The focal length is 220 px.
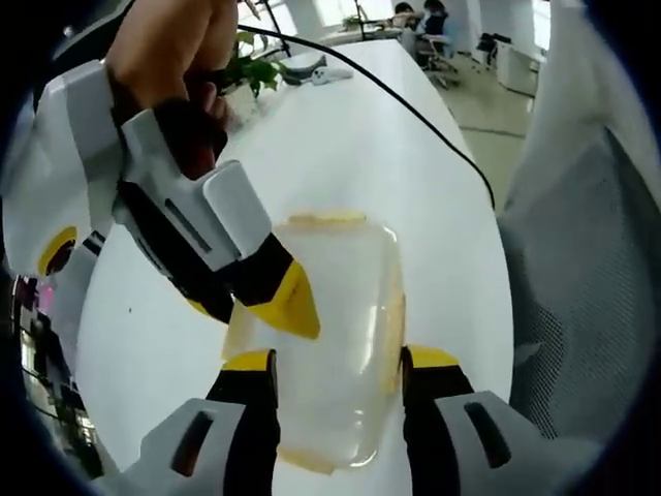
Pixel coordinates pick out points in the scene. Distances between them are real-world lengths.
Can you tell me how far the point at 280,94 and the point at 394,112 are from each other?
44.9cm

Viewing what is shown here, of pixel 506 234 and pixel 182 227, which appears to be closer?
pixel 182 227

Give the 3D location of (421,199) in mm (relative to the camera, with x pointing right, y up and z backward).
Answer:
(101, 58, -240)

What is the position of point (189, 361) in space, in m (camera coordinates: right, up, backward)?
(-0.184, -0.141, -0.203)

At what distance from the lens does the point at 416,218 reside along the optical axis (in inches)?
9.01

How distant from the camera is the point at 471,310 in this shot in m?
0.168

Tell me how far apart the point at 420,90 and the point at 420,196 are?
0.369 m

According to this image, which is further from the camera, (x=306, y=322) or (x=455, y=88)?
(x=455, y=88)

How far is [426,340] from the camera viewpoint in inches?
6.59

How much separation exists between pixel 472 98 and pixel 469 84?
24.44 inches

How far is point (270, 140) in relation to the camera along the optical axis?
401mm

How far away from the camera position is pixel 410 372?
7.1 centimetres

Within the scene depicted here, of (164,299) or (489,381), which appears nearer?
(489,381)

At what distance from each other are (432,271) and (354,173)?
0.552ft

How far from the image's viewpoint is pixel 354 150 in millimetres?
314

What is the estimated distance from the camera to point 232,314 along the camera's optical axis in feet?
0.471

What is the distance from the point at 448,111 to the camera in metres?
0.328
